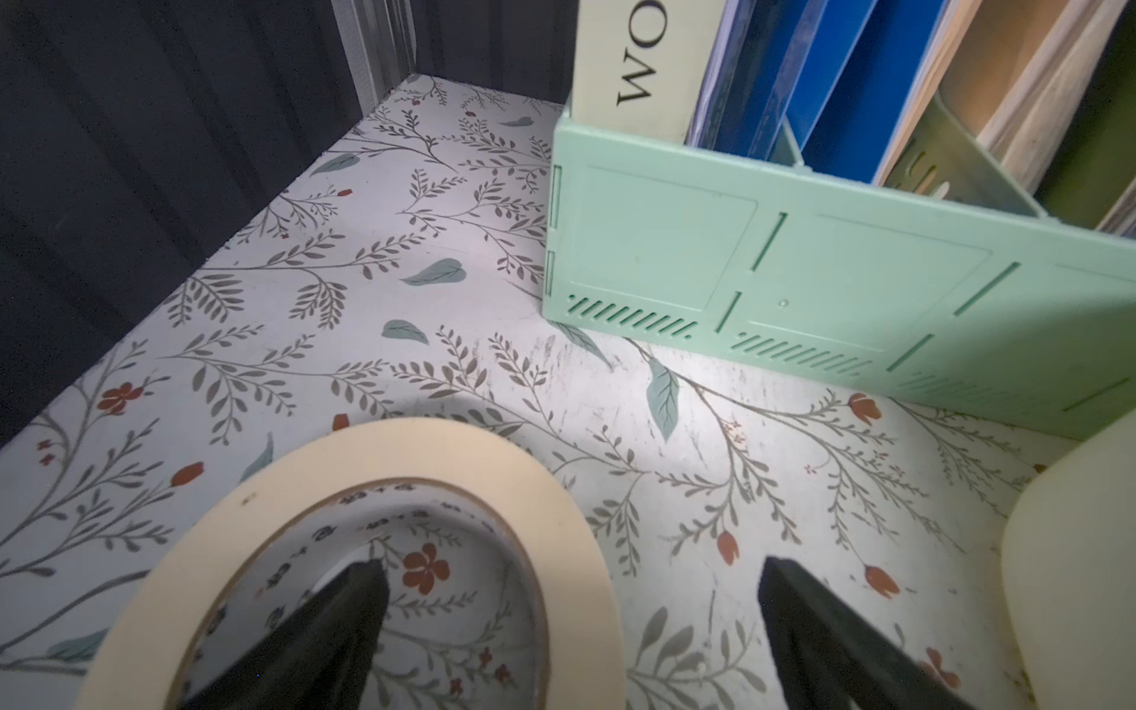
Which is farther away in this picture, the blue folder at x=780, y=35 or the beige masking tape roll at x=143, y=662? The blue folder.
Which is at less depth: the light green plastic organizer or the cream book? The cream book.
